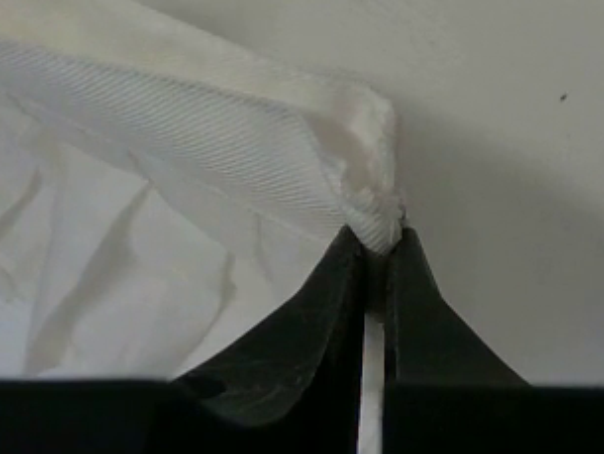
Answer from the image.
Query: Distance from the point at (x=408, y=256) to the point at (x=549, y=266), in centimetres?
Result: 30.1cm
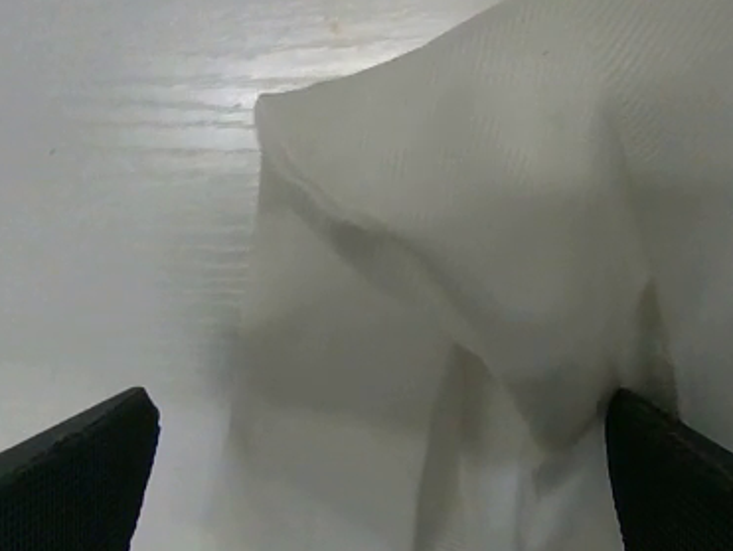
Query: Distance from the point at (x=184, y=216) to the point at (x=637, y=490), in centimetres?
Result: 10.2cm
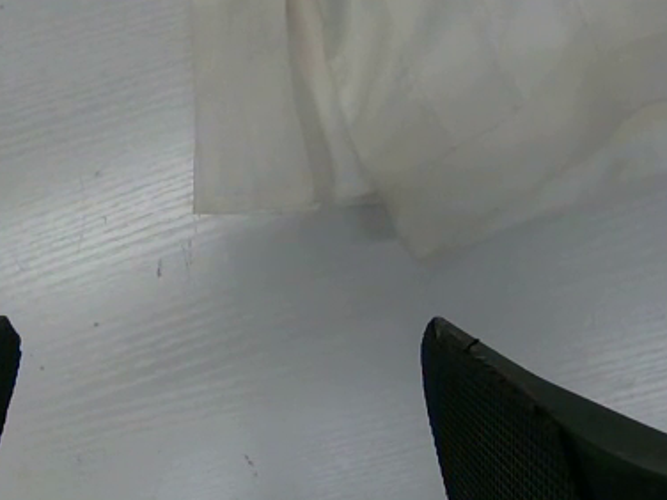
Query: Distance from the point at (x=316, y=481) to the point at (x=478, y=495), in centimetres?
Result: 23.7cm
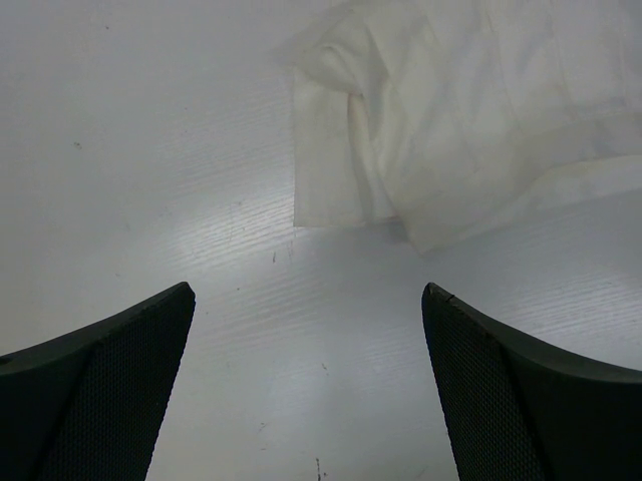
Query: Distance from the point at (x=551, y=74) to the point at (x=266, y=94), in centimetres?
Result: 22.0cm
